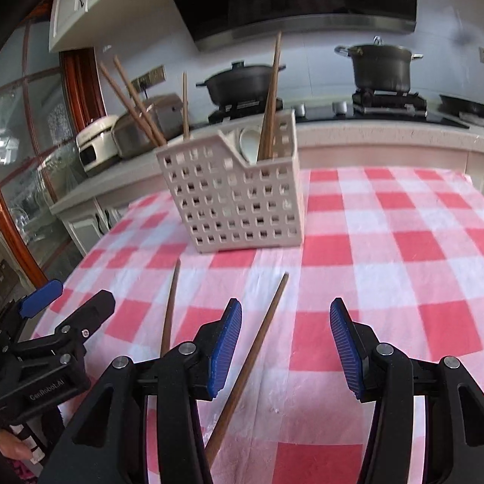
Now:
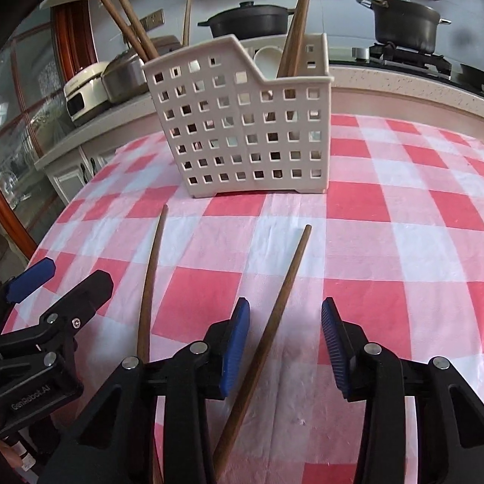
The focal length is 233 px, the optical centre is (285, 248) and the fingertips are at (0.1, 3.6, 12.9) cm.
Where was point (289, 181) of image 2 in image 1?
[272, 239]
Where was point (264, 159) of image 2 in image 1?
[252, 223]
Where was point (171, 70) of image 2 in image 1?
[177, 156]
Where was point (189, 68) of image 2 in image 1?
[191, 156]
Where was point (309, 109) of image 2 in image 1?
[281, 184]
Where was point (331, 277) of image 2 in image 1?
[301, 310]
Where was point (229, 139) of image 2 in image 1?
[225, 209]
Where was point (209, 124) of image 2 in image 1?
[209, 199]
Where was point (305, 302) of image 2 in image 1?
[281, 329]
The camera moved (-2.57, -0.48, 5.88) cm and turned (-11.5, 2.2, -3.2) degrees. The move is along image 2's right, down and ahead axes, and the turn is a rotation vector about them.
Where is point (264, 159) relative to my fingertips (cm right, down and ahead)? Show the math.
Same point in image 1: (252, 223)
Lens distortion: small
With the camera's turn undone = (252, 223) rotated by (11.5, -2.2, 3.2) degrees = (244, 171)
Parallax in x = 244 − 264 = -20 px
Pixels from centre = 244 − 285 = -41 px
Depth = (focal length × move right − pixels from centre × move ahead) ÷ parallax = (233 × (-2.57) − (-41) × 5.88) ÷ (-20) = (-598.81 − (-241.08)) ÷ (-20) = -357.73 ÷ (-20) = 17.9 cm
Right of the camera ≈ -1.7 cm
Down from the camera ≈ -7.3 cm
From the fingertips = (right, down, depth) − fingertips = (-1.7, -7.3, 17.9) − (0.1, 3.6, 12.9) = (-1.8, -10.9, 5.0) cm
Would closing now pinch that exact spot? no
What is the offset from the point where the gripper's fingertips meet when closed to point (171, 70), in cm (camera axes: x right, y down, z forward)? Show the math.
Same point in image 1: (177, 156)
Lens distortion: too large to triangulate
Depth ≈ 12.2 cm
Right of the camera ≈ -8.6 cm
Down from the camera ≈ -13.5 cm
From the fingertips = (right, down, depth) − fingertips = (-8.6, -13.5, 12.2) − (0.1, 3.6, 12.9) = (-8.7, -17.1, -0.7) cm
Would closing now pinch that exact spot? no
